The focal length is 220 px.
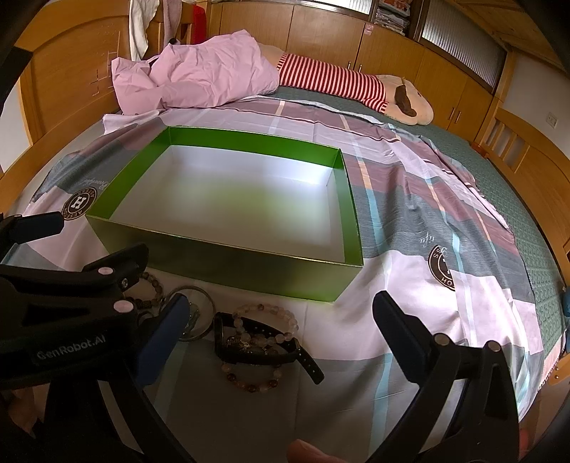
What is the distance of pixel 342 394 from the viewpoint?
6.25 inches

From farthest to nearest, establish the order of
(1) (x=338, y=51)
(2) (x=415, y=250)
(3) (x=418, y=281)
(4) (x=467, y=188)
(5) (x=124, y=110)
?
(1) (x=338, y=51) → (4) (x=467, y=188) → (5) (x=124, y=110) → (2) (x=415, y=250) → (3) (x=418, y=281)

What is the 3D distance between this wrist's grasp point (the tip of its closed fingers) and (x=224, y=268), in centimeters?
8.2

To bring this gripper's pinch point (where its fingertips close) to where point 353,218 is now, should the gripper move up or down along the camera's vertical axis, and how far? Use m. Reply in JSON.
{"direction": "up", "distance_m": 0.050}

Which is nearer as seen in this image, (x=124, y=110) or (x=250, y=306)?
(x=250, y=306)

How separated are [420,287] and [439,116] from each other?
4.620 ft

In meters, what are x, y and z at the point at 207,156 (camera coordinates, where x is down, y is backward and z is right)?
(-0.124, -0.331, -0.121)

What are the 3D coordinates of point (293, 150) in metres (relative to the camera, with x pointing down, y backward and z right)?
(-0.123, -0.314, 0.017)

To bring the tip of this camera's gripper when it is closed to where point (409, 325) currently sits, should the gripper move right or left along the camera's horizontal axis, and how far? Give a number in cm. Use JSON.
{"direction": "right", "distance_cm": 5.2}

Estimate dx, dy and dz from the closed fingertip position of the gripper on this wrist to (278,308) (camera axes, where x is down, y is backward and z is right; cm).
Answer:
(4.1, -8.2, -0.4)

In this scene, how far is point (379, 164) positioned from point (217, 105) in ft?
1.580

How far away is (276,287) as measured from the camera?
8.25 inches

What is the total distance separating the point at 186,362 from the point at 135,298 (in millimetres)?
88

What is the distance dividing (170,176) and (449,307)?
0.466m

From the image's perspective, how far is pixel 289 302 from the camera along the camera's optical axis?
0.219 meters

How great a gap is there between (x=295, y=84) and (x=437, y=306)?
99.1 centimetres

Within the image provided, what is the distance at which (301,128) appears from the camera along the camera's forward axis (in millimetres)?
517

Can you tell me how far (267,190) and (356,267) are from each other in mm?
199

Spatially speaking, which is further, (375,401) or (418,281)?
(418,281)

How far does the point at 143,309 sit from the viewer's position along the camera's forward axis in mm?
185

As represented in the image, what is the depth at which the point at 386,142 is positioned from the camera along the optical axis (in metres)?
0.543

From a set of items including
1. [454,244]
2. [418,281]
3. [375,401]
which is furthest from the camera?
[454,244]

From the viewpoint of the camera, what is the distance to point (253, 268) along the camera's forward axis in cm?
18.5

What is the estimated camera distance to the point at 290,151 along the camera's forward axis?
316 mm

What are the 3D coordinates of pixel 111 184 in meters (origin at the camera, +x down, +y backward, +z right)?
(-0.056, -0.195, -0.198)

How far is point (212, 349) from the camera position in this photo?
17.6 cm

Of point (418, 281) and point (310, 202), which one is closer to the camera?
point (418, 281)
